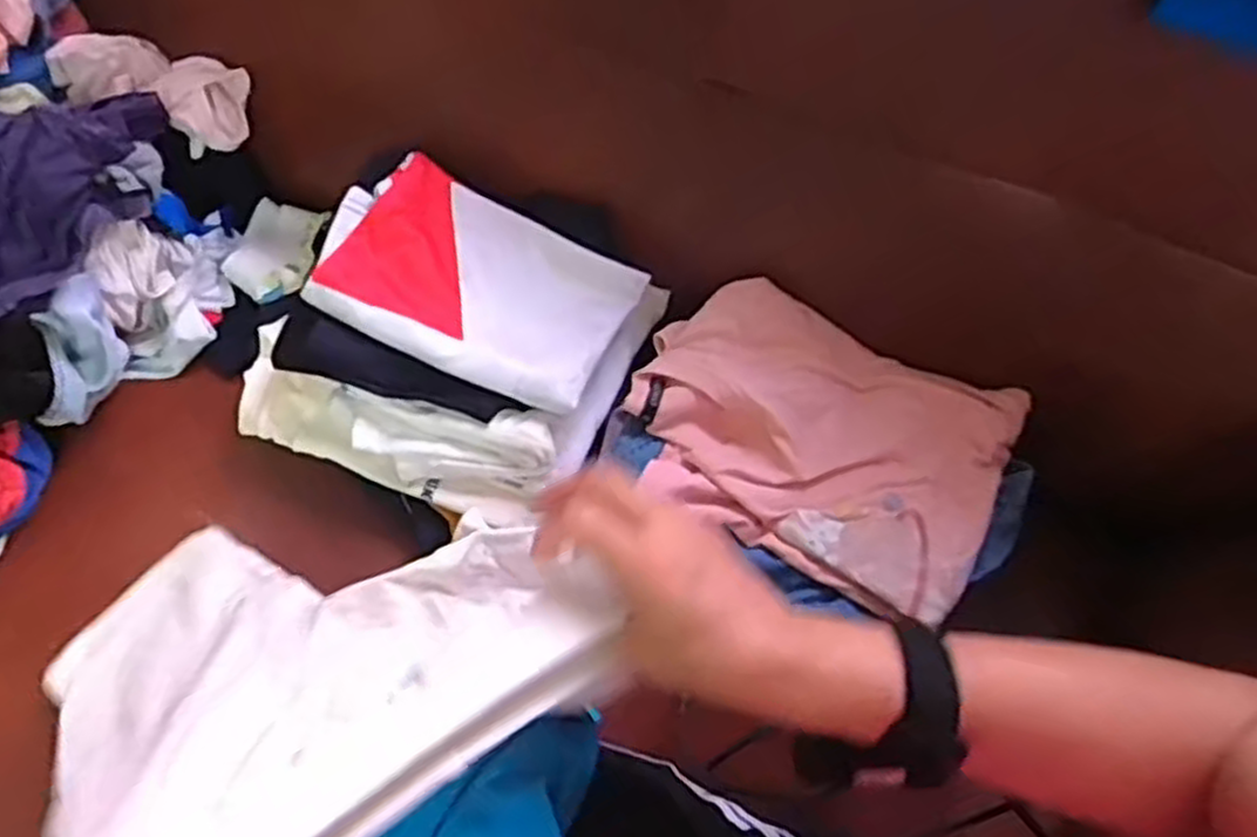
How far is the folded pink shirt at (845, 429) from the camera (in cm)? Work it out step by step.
Endpoints: (630, 377), (998, 538)
Physical size: about 26.3 cm
Size in the image = sqrt((998 - 630)^2 + (538 - 377)^2) = 402 px
Focal length: about 880 px
Depth = focal length * physical size / size in the image = 880 * 26.3 / 402 = 57.6 cm
